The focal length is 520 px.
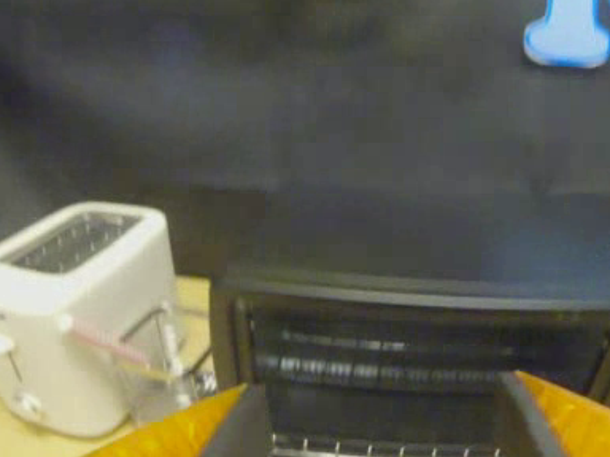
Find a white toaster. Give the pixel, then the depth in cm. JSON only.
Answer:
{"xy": [69, 314], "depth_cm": 35.7}

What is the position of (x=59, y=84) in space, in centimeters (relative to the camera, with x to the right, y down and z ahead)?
(-35.4, -21.6, 63.3)

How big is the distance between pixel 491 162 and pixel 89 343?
49.6 cm

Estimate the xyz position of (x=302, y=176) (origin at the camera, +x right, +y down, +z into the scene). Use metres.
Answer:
(-0.004, -0.073, 0.633)

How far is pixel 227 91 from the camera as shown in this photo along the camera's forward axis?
1.964 feet

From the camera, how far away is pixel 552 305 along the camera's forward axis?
0.293 meters

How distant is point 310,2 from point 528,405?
1.786 feet

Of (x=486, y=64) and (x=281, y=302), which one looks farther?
(x=486, y=64)

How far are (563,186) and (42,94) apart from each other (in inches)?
28.87

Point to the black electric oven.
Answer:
[463,330]

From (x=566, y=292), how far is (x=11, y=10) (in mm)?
784

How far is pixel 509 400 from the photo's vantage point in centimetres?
13.9

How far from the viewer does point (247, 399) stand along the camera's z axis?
5.90 inches

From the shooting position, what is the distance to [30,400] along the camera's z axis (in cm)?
38.4

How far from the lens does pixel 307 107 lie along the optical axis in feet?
1.945

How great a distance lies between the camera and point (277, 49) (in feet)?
1.858

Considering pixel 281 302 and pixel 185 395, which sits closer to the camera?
pixel 281 302

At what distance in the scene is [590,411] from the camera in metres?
0.113

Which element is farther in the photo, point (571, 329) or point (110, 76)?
point (110, 76)
